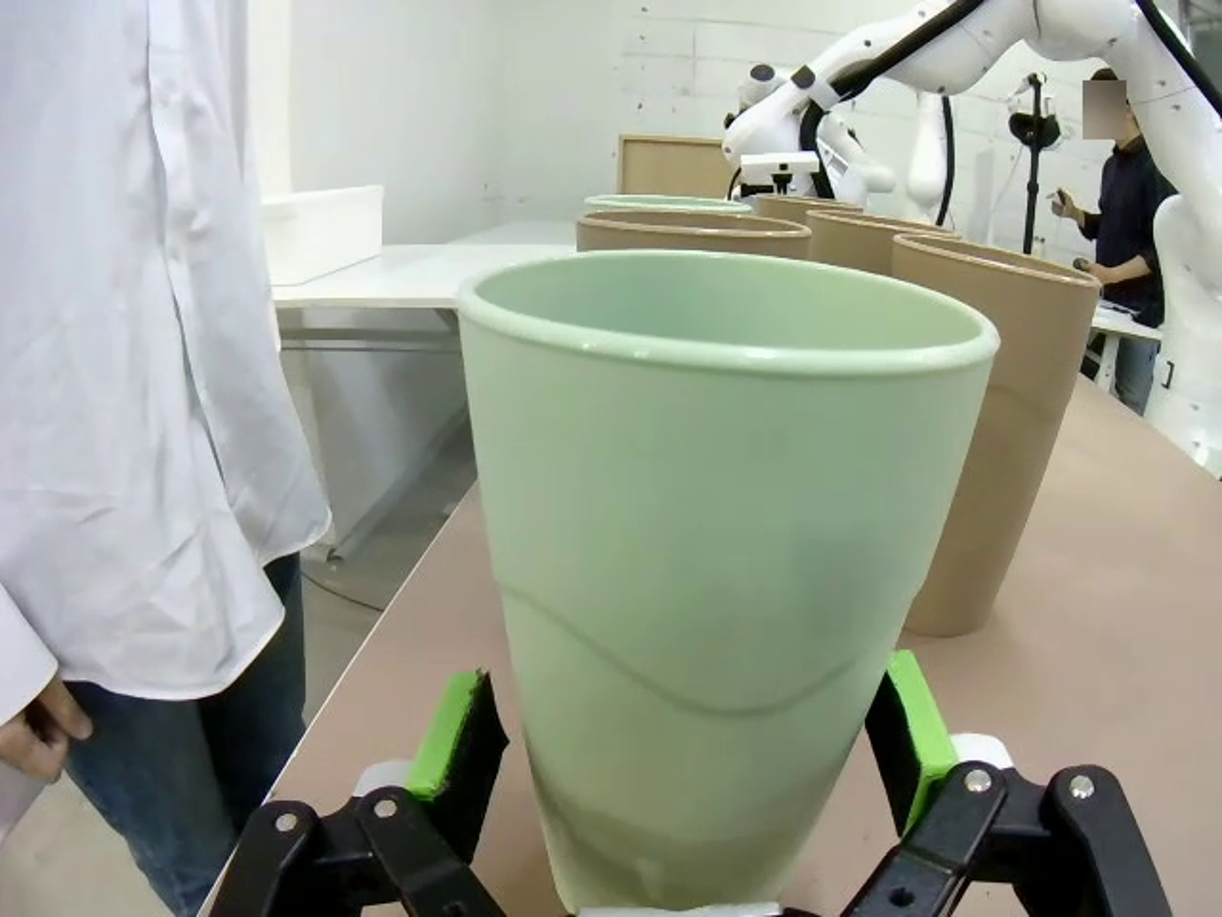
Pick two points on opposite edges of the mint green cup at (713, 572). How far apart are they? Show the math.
Actual size ≈ 5.9 cm
Edge pixels: (502, 594), (934, 551)
Apparent size = √((934 - 502)² + (594 - 551)²) = 434 px
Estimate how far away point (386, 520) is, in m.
2.168
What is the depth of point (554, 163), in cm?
326.9
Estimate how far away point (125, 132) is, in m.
0.298
